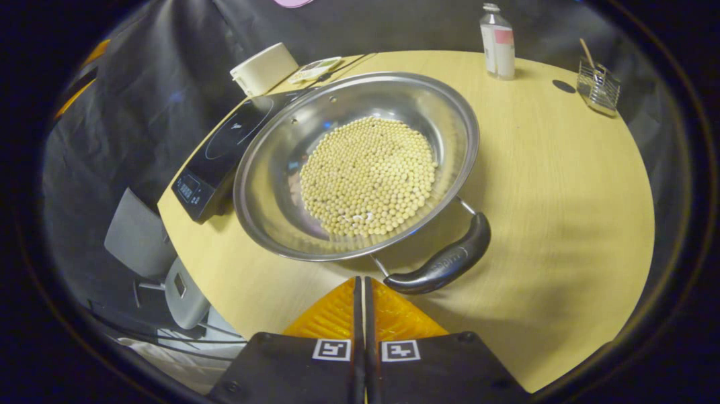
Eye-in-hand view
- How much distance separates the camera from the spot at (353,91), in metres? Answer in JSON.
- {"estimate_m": 0.265}
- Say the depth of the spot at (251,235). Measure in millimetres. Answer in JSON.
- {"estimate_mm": 175}
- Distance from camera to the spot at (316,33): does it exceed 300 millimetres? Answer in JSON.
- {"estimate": true}
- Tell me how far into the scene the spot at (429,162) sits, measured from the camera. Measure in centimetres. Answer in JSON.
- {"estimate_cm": 22.4}
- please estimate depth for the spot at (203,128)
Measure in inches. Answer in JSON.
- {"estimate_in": 30.3}
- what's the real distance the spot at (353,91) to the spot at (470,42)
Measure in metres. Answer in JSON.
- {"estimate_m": 0.424}
